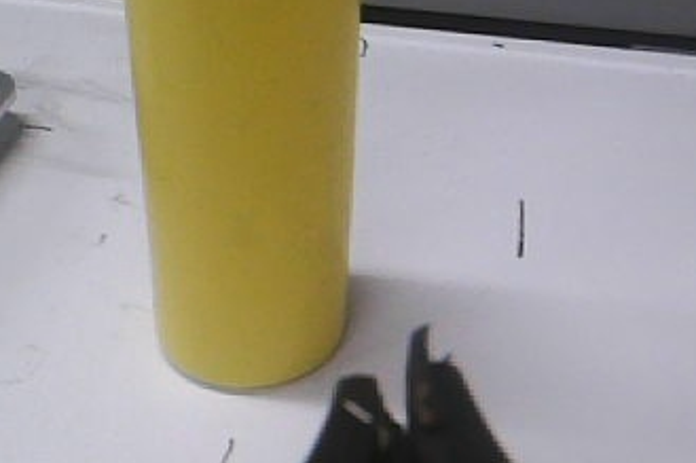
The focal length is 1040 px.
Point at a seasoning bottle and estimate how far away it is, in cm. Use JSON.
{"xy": [244, 85], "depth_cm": 26.1}
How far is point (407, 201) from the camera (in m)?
0.41
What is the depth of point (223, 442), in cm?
30.5
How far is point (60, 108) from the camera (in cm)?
45.8
